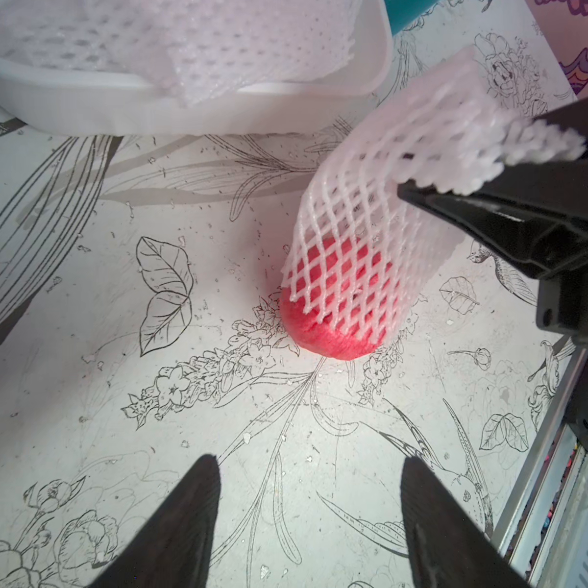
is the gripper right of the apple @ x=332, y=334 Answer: No
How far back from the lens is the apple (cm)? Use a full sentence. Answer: Judging by eye, the apple is 17.8 centimetres from the camera.
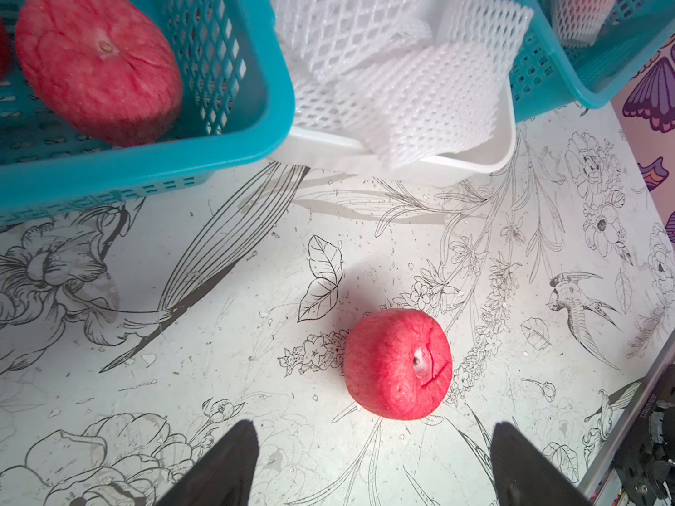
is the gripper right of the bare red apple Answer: No
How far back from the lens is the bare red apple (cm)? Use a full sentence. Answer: Judging by eye, the bare red apple is 18.4 centimetres from the camera.
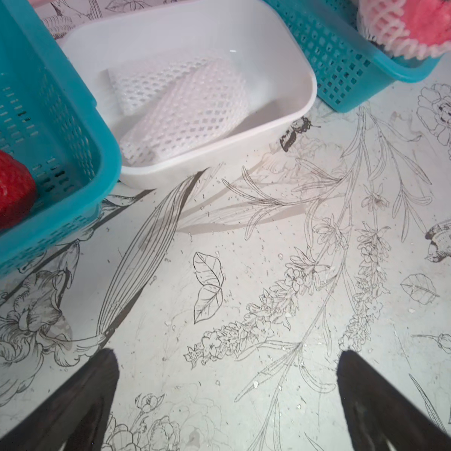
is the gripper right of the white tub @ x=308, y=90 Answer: No
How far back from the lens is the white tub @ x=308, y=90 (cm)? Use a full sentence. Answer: Judging by eye, the white tub @ x=308, y=90 is 27.5 centimetres from the camera.
